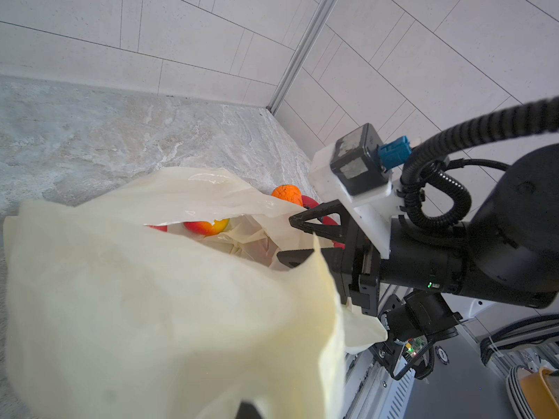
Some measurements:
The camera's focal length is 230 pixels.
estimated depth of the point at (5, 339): 0.215m
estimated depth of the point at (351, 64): 0.794m
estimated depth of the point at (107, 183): 0.373m
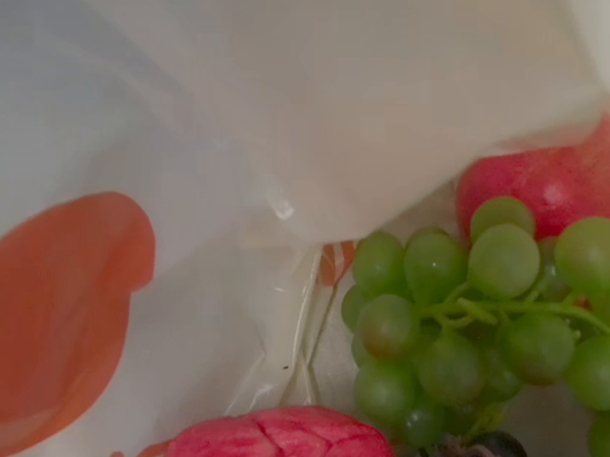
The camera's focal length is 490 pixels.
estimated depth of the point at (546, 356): 0.113m
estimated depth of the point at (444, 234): 0.141m
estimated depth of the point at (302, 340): 0.171m
